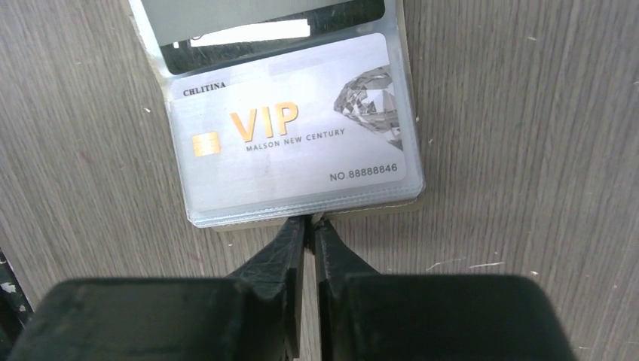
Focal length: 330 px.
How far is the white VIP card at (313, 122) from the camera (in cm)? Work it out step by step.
Physical size ~ 8.8 cm
Edge pixels: (175, 149), (396, 106)
Size in pixels = sqrt((396 - 175)**2 + (149 - 106)**2) = 225 px
Depth = focal length * physical size / size in pixels = 330 * 8.8 / 225 = 12.9 cm
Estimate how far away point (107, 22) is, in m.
0.133
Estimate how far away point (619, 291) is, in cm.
16.6
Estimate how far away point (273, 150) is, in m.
0.126
